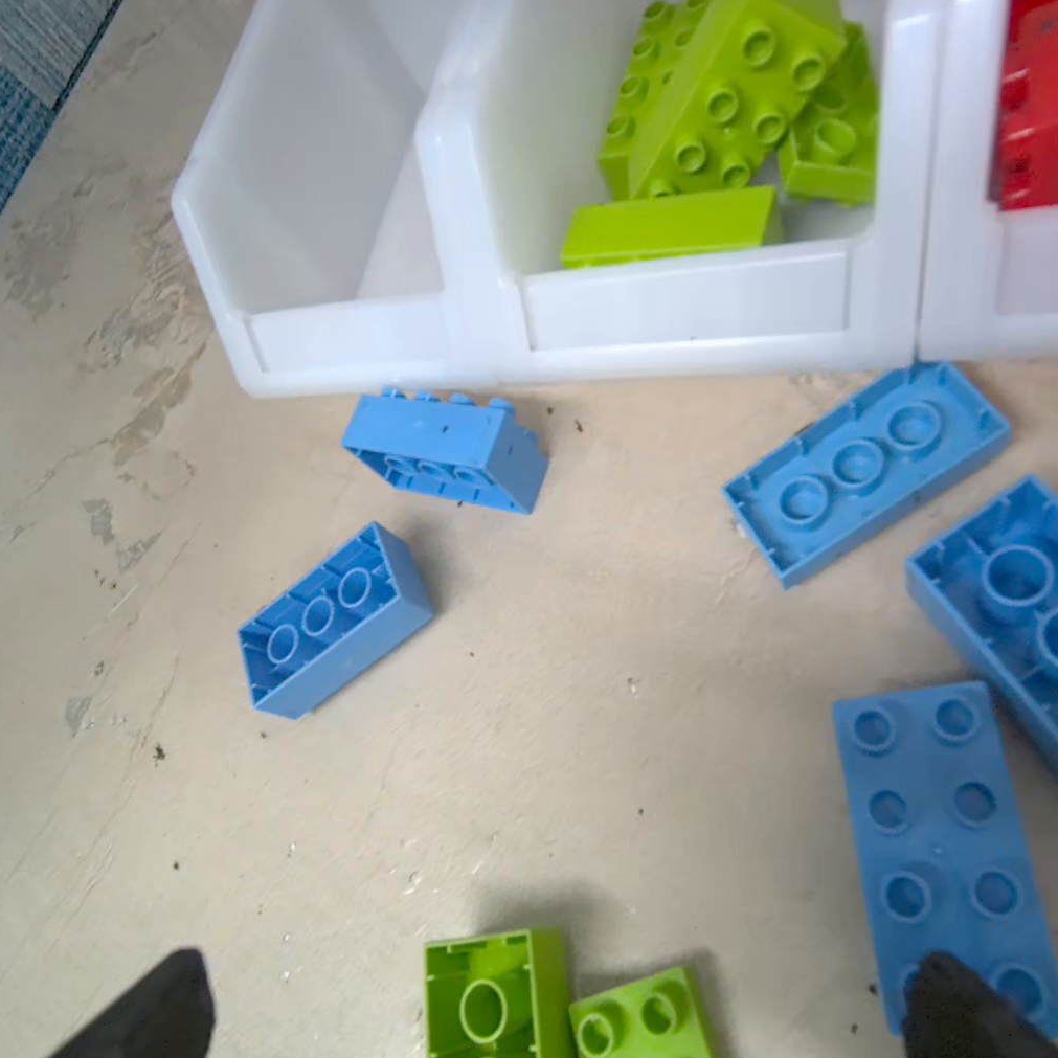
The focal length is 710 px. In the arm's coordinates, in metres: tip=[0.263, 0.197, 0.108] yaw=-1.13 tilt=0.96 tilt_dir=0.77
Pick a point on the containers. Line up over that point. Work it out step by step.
Containers: at (687, 312)
Where the gripper would land: (717, 977)
Offset right in the picture ≈ 0.018 m (measured in the arm's xy plane; from this camera angle, the point appears left of the landing spot)
Offset up in the picture ≈ 0.152 m
Picture right, in the arm's axes = (cos(yaw), sin(yaw)) = (cos(-1.13), sin(-1.13)) = (0.427, -0.904)
Picture up, in the arm's axes = (-sin(yaw), cos(yaw)) = (0.904, 0.427)
Move = offset right × picture right + offset up × picture up = 0.018 × (0.427, -0.904) + 0.152 × (0.904, 0.427) = (0.145, 0.049) m
Goal = tip + move = (0.263, 0.197) + (0.145, 0.049) = (0.408, 0.246) m
Distance to move = √(0.145² + 0.049²) = 0.153 m
Lined up to begin with (within 0.02 m)? 0.153 ≥ 0.02, so no
